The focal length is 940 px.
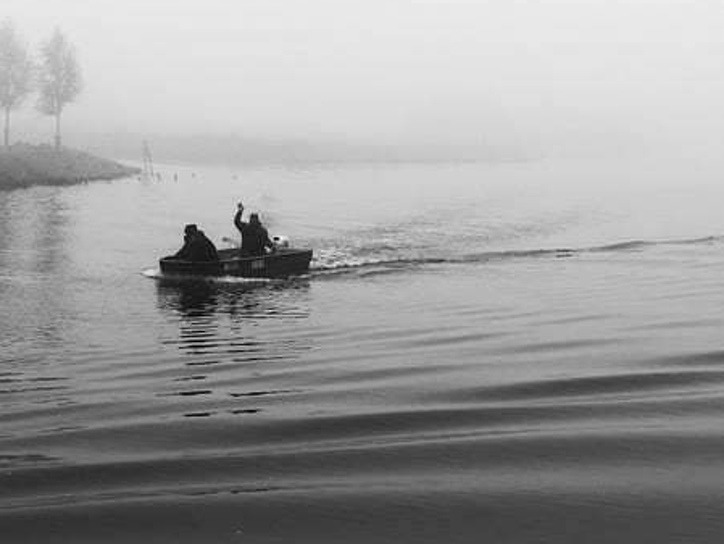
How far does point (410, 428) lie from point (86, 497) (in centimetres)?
430

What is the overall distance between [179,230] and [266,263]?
21.3 m

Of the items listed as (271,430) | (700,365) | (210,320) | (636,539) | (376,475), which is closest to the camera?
(636,539)

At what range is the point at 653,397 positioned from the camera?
44.4 ft

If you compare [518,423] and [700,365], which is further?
[700,365]

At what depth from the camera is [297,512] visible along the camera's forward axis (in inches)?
358

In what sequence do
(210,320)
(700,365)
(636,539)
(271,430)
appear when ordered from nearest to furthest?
(636,539) → (271,430) → (700,365) → (210,320)

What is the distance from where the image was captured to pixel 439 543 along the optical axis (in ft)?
27.6

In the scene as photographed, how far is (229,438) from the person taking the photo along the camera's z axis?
38.4 ft

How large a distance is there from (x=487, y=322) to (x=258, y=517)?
13412 mm

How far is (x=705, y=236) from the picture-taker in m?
46.1

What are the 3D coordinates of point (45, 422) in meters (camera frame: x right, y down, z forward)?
(-4.25, 2.02, 12.53)

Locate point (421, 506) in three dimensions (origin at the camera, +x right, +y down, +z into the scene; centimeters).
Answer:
(58, 230, 928)

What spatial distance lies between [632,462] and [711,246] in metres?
33.2

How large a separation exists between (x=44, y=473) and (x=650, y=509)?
20.8ft

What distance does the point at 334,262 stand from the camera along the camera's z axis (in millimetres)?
36452

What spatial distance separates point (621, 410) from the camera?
42.0ft

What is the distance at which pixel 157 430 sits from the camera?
12083 millimetres

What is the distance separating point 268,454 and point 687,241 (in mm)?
36554

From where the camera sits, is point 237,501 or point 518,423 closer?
point 237,501

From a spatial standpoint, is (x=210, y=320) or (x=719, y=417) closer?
(x=719, y=417)

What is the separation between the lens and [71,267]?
111 ft

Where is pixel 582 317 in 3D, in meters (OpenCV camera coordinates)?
(5.16, 1.06, 22.17)
